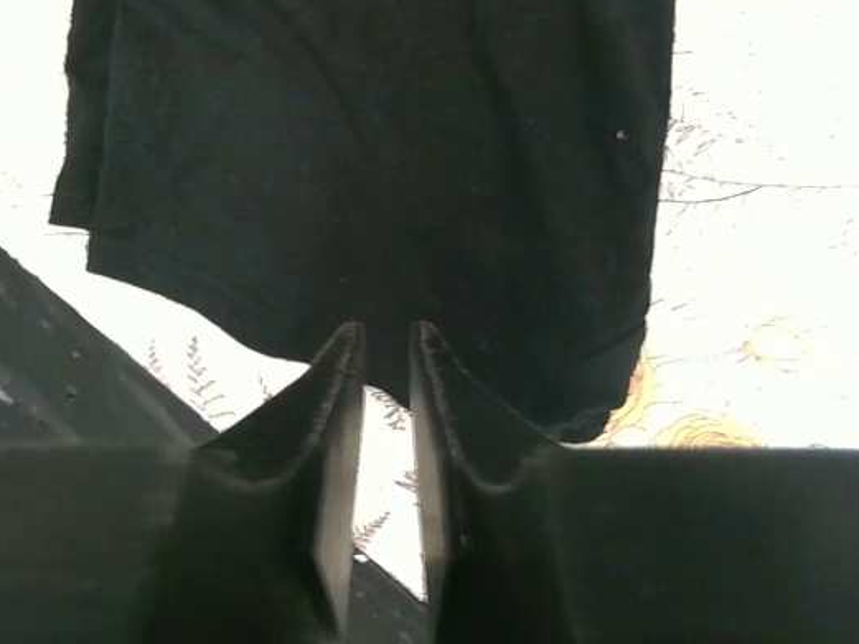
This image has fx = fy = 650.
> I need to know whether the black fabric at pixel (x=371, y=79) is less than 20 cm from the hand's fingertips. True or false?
True
